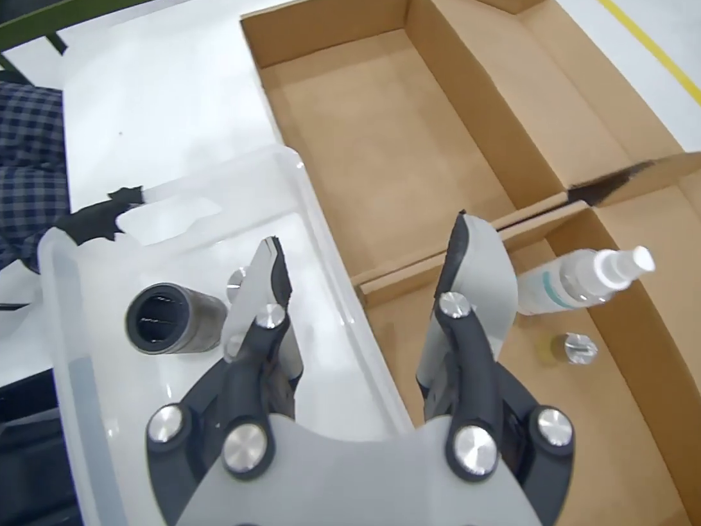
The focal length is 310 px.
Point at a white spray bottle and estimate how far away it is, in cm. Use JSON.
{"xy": [582, 279], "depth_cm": 19.6}
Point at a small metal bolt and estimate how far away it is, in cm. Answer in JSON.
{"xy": [554, 425], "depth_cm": 6.7}
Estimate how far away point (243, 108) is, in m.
0.366
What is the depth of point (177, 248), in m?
0.296
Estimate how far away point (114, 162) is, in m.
0.342
